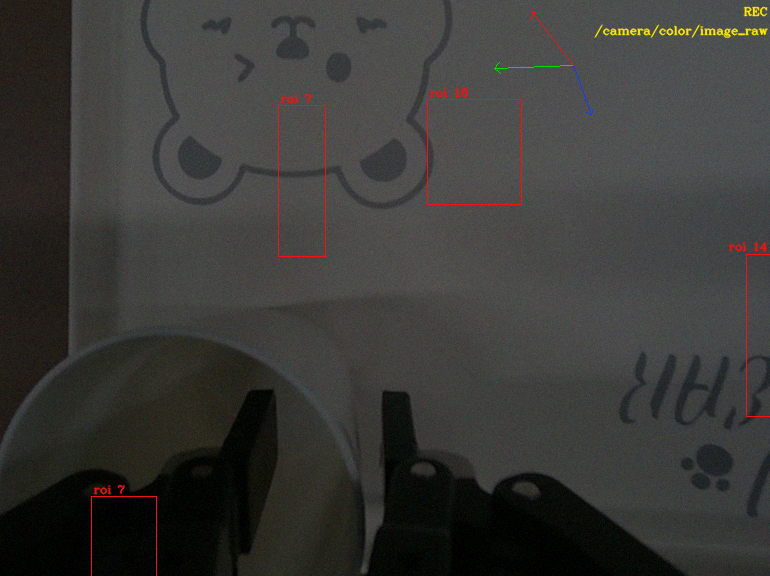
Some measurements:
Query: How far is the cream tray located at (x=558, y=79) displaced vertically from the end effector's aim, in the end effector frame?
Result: up 10.6 cm
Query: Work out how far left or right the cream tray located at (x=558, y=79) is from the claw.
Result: right 7.3 cm
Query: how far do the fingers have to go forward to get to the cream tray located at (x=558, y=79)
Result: ~3.5 cm
